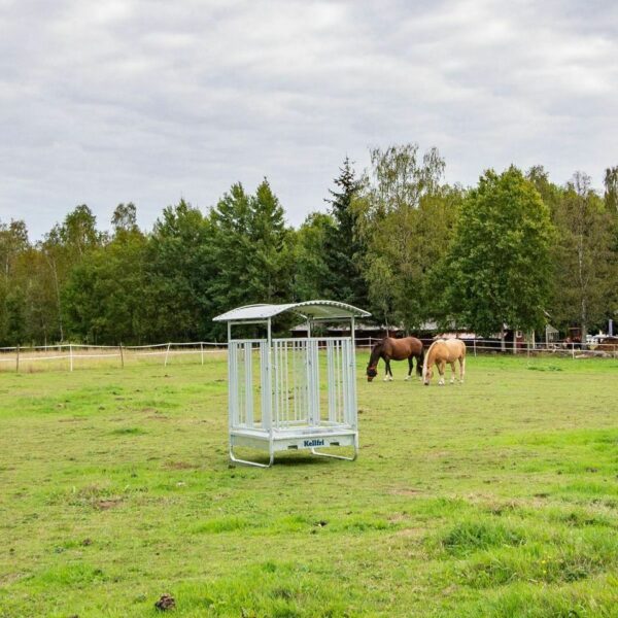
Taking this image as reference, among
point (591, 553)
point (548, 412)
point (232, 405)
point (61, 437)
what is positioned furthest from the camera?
point (548, 412)

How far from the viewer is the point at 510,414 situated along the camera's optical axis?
1819cm

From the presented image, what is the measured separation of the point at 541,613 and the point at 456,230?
173 feet

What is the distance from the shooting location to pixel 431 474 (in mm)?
10727

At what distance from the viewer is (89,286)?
7606 cm

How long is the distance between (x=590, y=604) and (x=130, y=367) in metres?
37.1

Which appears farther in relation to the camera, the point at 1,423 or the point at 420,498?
the point at 1,423

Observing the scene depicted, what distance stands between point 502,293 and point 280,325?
1684 cm

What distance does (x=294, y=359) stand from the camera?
12.7 meters

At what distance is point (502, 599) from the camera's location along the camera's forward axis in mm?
5000

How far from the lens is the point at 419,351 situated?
103 ft

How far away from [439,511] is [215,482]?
12.5 ft

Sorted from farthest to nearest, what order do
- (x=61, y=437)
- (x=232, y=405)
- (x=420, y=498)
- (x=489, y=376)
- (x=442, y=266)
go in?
(x=442, y=266) > (x=489, y=376) > (x=61, y=437) > (x=232, y=405) > (x=420, y=498)

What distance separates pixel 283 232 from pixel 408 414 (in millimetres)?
50687

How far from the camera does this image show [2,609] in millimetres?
5684

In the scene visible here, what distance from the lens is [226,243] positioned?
66.1 metres

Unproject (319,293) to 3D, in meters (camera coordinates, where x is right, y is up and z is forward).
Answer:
(0.77, 1.13, 60.53)

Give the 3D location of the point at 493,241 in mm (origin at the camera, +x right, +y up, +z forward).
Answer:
(11459, 4182, 53000)

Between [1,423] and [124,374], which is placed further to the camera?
[124,374]

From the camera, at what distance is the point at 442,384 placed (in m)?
28.0

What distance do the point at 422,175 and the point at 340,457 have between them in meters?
49.1

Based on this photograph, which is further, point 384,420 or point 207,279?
point 207,279

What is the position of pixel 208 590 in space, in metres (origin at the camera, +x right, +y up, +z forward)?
(-0.65, -1.84, 5.57)
